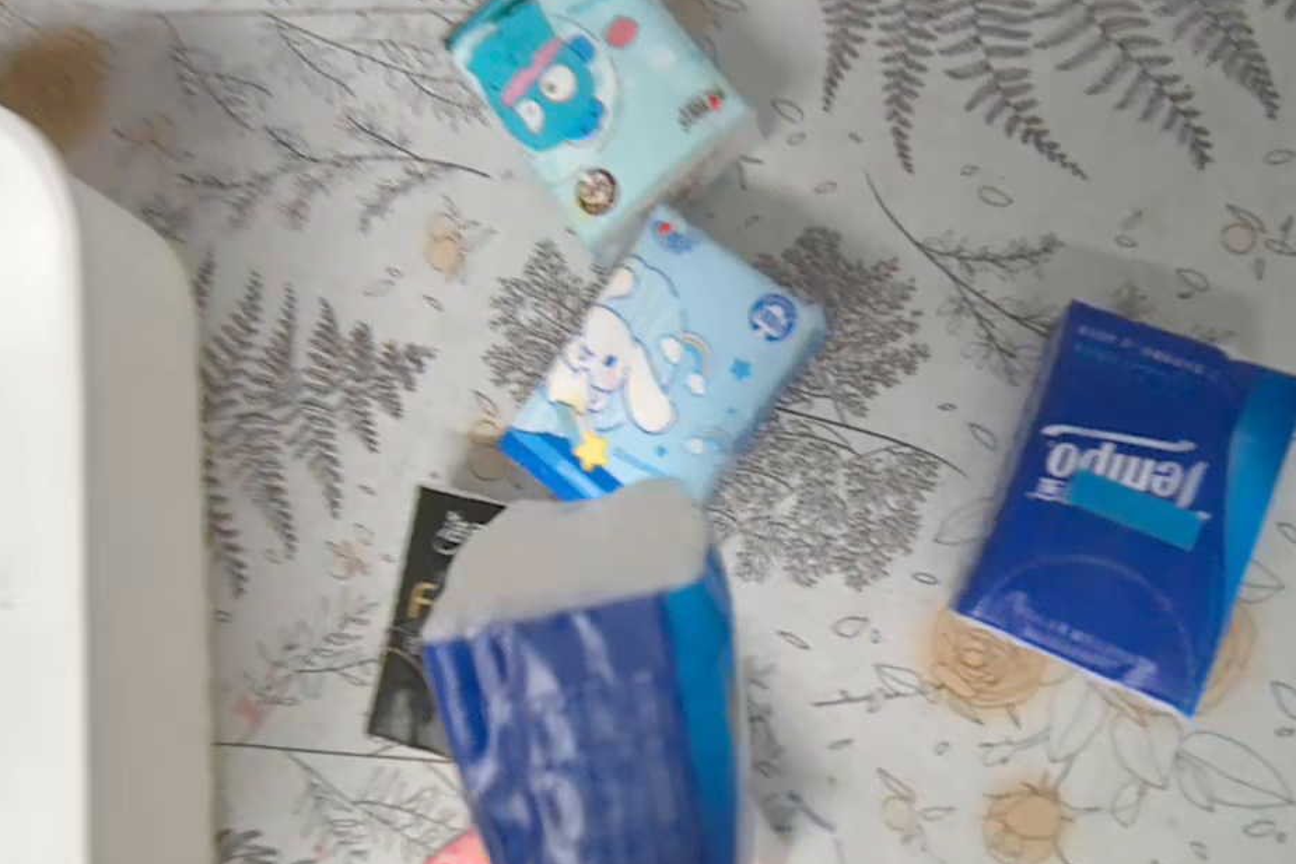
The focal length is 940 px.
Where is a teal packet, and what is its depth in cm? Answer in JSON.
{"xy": [577, 53], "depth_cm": 24.5}
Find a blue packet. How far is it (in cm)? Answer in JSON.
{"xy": [1155, 439], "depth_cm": 20.6}
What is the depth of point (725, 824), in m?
0.081
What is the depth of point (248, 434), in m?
0.285
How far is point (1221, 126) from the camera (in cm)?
23.9
